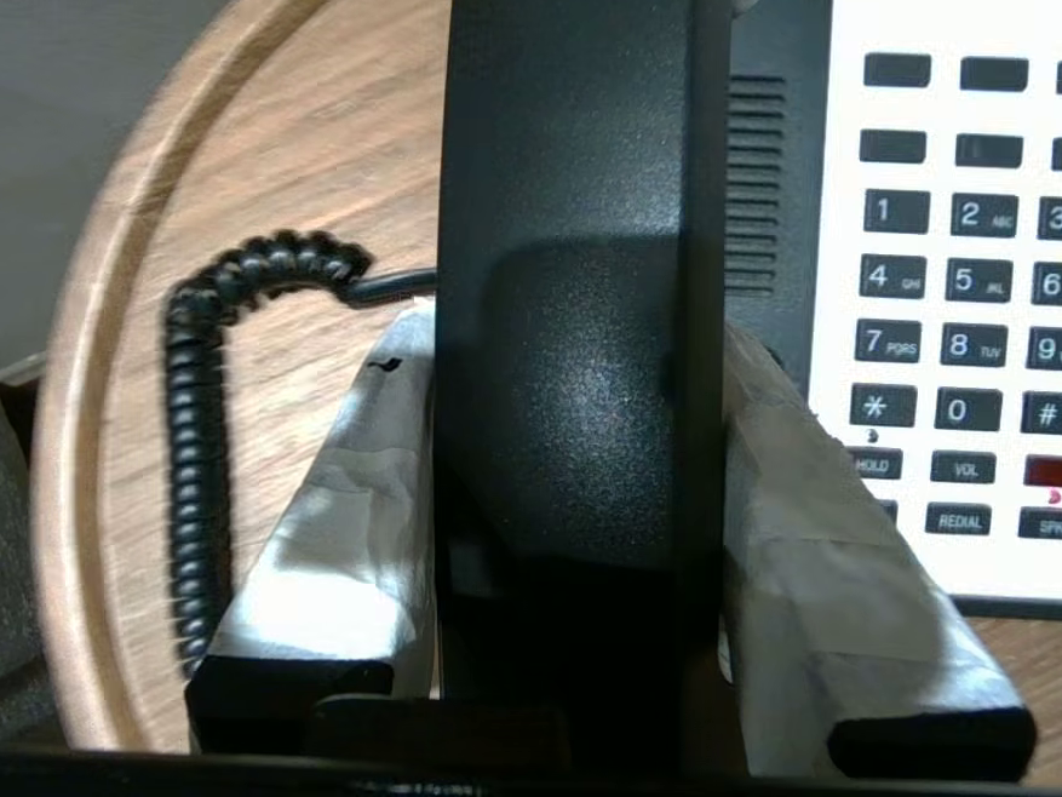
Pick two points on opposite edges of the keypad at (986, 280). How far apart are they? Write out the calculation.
Actual size ≈ 1.5 cm
Edges: (946, 280), (1011, 280)
Apparent size = 1011 − 946 = 65 px
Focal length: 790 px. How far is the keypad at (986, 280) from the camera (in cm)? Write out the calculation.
Distance from the camera = focal length × actual size / apparent size = 790 × 1.5 / 65 = 18.2 cm
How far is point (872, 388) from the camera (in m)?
0.184
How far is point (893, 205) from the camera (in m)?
0.180
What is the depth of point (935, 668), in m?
0.061
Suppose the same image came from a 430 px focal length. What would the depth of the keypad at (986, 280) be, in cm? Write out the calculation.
Distance from the camera = focal length × actual size / apparent size = 430 × 1.5 / 65 = 9.9 cm
